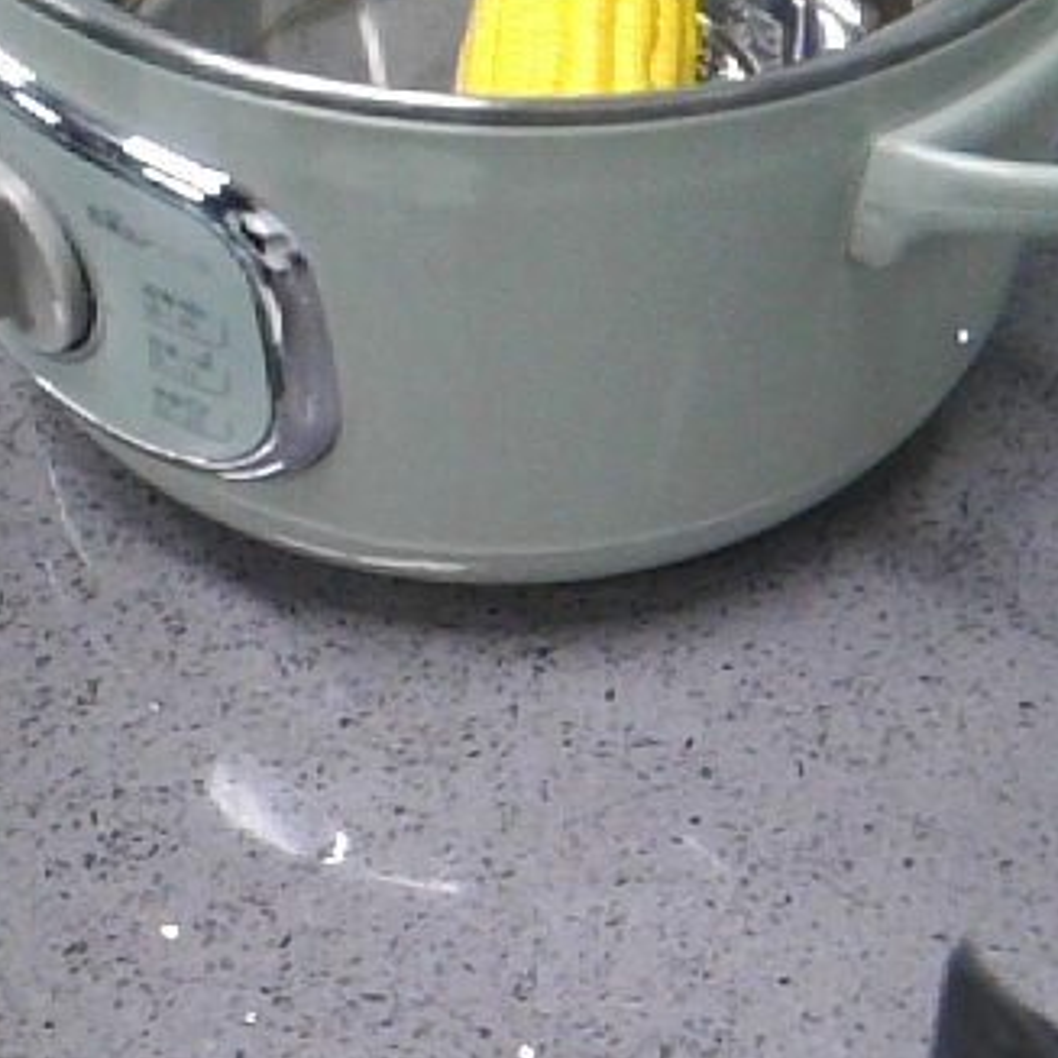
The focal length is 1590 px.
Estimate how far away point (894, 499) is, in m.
0.374
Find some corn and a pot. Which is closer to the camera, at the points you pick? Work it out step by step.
Corn: at (596, 17), depth ≈ 32.1 cm
Pot: at (545, 312), depth ≈ 26.7 cm
Depths: 26.7 < 32.1
Answer: pot
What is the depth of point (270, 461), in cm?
29.9
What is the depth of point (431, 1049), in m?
0.299
